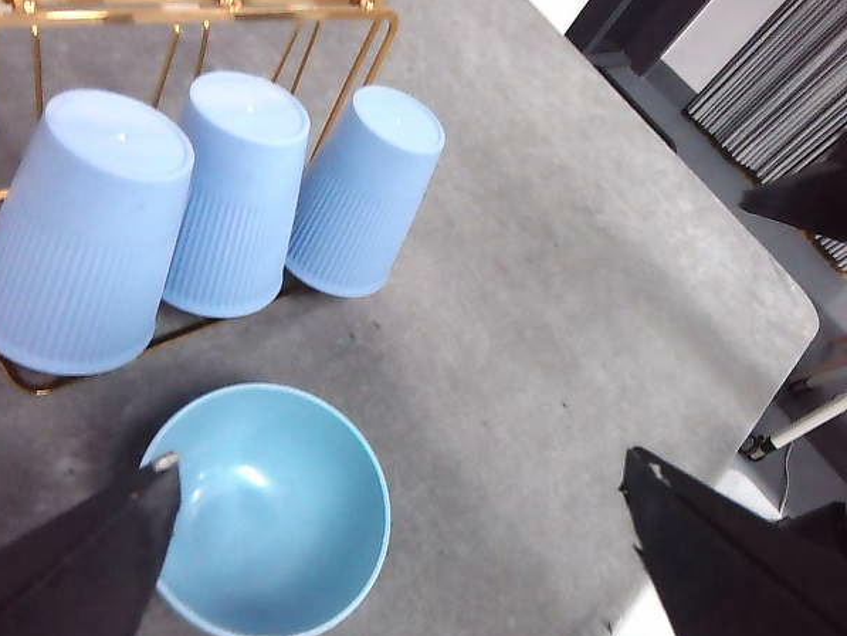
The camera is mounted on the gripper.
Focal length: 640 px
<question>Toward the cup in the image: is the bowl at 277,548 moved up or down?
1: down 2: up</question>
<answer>2</answer>
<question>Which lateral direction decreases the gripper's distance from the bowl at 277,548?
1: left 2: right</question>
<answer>1</answer>
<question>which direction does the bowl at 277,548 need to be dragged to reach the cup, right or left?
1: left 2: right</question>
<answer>1</answer>
